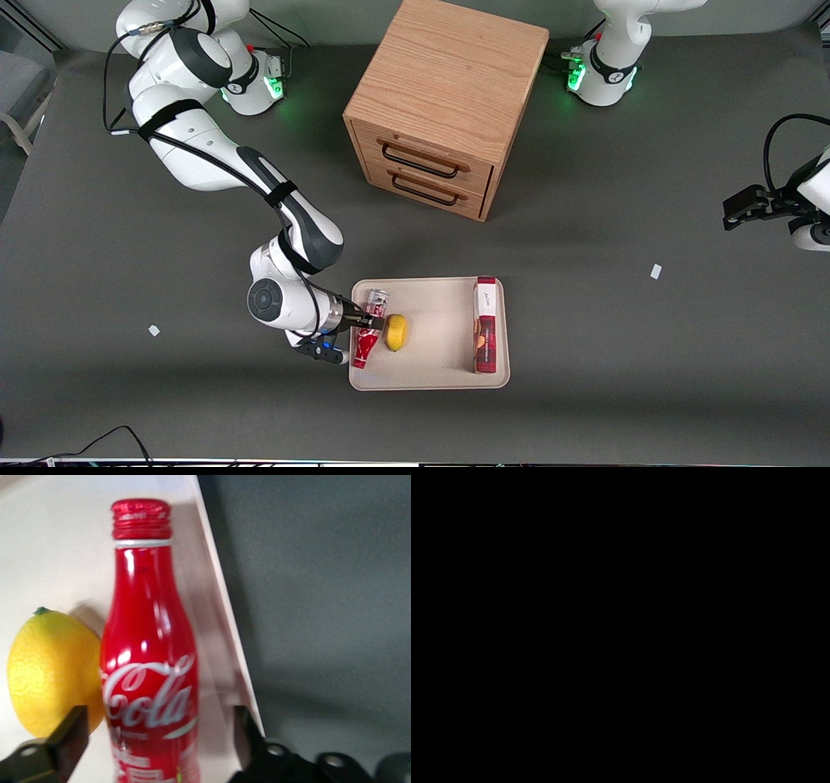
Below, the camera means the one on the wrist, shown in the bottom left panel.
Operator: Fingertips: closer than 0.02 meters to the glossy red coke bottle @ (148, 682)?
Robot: no
